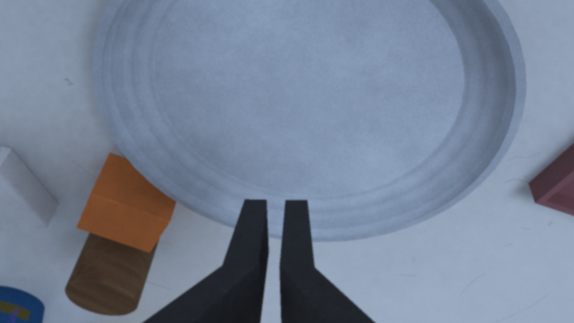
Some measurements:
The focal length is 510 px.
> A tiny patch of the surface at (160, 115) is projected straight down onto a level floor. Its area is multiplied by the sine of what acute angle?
Roughly 60°
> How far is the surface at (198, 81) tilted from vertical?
Roughly 90°
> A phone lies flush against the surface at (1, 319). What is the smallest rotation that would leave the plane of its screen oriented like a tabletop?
Roughly 80°
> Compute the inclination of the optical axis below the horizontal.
Roughly 43°
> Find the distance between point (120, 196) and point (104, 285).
Roughly 4.7 cm
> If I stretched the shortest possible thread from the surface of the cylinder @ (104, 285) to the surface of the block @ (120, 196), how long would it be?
Roughly 0.8 cm
